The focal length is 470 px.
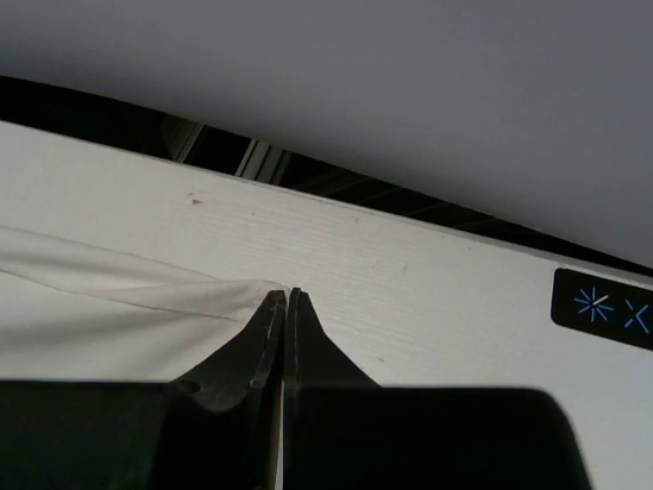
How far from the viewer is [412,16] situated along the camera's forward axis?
7.55 inches

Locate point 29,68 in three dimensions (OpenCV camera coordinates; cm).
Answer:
(-22.1, -13.1, 33.6)

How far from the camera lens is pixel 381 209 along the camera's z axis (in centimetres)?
30.1

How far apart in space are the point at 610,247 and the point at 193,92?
268 mm

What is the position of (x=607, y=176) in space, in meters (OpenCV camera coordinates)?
(0.136, -0.033, 0.229)

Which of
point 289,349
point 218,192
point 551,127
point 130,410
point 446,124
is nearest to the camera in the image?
point 130,410

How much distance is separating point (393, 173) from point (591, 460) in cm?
18.1

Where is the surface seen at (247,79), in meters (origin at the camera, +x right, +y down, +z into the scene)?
(-0.044, -0.093, 0.260)

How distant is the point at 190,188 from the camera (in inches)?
11.28

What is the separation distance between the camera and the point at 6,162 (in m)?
0.297

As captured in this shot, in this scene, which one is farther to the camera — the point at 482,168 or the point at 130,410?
the point at 482,168

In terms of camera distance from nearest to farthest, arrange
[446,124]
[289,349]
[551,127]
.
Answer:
[289,349] → [551,127] → [446,124]

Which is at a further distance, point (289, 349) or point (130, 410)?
point (289, 349)

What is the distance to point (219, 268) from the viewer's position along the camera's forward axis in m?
0.260

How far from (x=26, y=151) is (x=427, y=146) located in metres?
0.259

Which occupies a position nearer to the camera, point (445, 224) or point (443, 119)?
point (443, 119)

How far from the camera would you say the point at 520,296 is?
0.826 ft

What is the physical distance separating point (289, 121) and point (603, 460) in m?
0.239

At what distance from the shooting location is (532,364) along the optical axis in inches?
9.22

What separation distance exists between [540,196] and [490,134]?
5.3 cm

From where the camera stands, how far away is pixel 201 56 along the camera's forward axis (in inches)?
10.16

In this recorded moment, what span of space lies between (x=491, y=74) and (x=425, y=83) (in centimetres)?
3.0

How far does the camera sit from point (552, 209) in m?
0.265
